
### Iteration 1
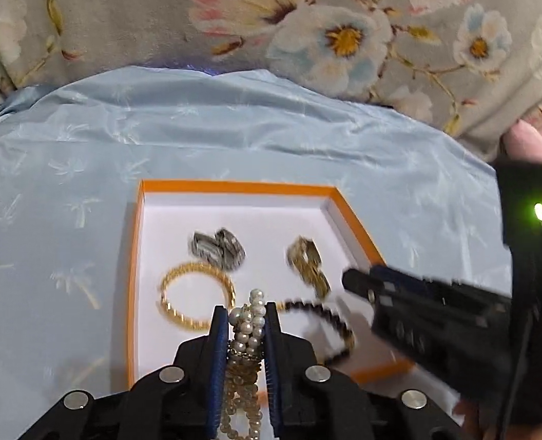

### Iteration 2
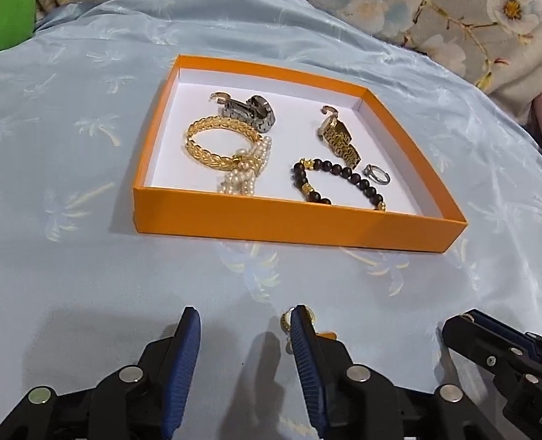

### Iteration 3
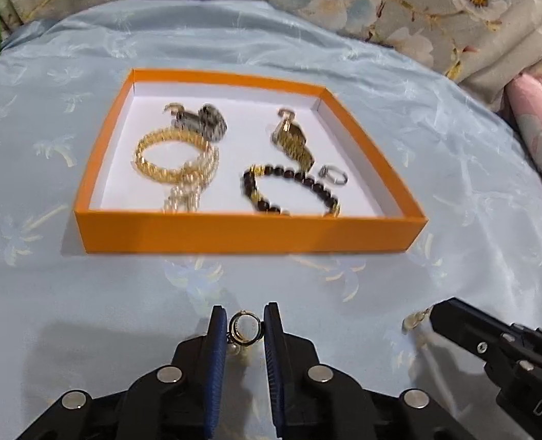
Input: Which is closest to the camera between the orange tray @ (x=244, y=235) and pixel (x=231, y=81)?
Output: the orange tray @ (x=244, y=235)
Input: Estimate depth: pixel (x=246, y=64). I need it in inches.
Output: about 16.1in
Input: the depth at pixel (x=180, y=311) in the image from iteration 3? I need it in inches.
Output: about 5.5in
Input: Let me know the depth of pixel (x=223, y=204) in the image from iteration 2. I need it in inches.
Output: about 5.8in
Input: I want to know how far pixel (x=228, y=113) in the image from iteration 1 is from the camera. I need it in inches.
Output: about 17.2in
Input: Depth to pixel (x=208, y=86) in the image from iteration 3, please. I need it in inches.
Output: about 11.6in
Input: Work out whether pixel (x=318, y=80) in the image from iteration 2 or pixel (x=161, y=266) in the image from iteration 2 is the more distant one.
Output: pixel (x=318, y=80) in the image from iteration 2
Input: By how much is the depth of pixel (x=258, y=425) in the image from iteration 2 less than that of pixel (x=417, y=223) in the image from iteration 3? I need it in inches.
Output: 3.3in
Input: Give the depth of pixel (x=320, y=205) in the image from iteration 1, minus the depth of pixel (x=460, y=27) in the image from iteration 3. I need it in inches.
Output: -5.5in
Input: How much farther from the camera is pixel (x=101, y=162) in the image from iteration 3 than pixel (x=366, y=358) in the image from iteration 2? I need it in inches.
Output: 1.5in
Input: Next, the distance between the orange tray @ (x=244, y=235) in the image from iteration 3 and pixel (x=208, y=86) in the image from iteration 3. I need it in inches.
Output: about 8.0in
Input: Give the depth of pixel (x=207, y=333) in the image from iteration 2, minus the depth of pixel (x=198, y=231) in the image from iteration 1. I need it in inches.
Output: -6.2in
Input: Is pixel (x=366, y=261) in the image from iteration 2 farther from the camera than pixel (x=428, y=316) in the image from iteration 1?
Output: yes
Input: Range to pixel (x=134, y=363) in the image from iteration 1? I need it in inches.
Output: about 6.3in
